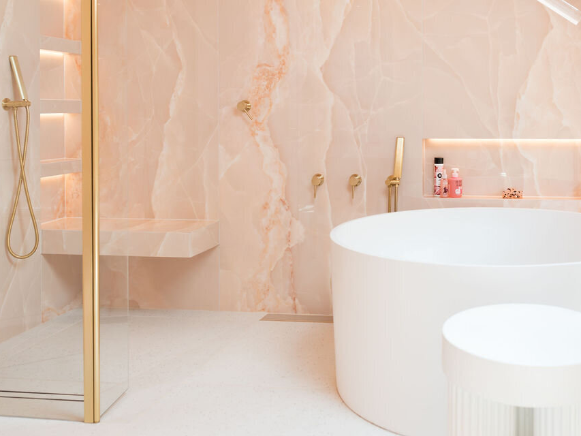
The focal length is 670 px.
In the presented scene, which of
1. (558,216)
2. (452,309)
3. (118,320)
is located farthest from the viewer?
(558,216)

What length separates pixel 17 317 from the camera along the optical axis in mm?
2490

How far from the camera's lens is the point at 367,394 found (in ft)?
8.12

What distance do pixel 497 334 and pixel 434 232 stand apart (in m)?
2.14

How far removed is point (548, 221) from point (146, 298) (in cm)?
240

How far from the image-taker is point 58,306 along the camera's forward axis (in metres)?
2.54

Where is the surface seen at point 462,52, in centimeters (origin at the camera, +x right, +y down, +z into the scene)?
(99, -95, 381)

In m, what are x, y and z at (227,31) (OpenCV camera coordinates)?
(-0.38, -1.12, 4.03)

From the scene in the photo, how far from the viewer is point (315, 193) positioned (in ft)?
13.2

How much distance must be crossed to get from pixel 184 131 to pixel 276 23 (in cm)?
85

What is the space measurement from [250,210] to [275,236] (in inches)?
8.7

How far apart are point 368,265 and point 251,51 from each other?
6.72 ft

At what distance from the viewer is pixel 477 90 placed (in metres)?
3.82

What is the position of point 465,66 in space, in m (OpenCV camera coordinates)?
(1.01, -0.87, 3.82)

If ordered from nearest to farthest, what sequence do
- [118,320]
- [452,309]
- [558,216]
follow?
[452,309] → [118,320] → [558,216]

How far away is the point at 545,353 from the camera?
56.2 inches

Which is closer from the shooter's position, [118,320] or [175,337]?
[118,320]

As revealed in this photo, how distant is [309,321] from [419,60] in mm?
1649

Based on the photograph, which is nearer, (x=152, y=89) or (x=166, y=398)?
(x=166, y=398)

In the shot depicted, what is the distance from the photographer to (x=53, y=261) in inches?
99.5

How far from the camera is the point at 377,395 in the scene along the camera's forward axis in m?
2.43

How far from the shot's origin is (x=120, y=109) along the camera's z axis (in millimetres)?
2625

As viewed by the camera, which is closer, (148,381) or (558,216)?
(148,381)
